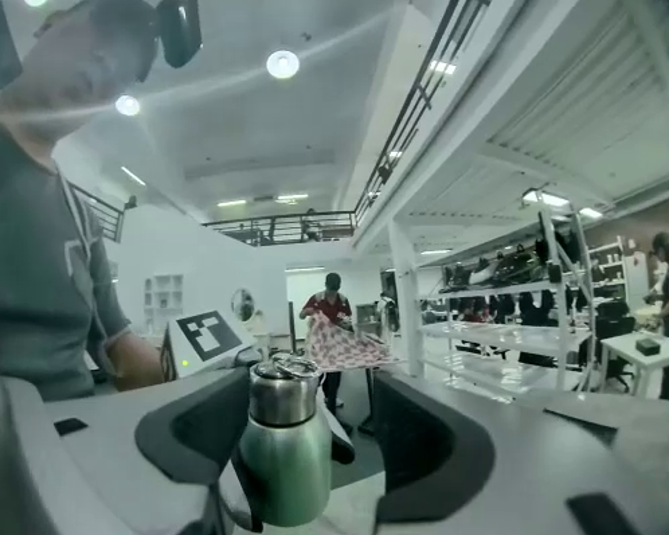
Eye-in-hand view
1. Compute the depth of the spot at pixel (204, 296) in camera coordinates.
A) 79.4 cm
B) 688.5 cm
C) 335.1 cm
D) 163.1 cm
C) 335.1 cm
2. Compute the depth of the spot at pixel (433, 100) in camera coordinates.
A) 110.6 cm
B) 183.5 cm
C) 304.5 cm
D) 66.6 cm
B) 183.5 cm
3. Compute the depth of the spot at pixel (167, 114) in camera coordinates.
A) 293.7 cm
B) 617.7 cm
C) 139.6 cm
A) 293.7 cm
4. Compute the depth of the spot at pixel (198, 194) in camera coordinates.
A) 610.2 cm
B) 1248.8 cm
A) 610.2 cm
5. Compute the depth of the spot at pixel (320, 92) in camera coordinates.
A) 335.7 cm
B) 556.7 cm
A) 335.7 cm
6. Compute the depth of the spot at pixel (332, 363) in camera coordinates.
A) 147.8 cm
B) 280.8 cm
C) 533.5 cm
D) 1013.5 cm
A) 147.8 cm
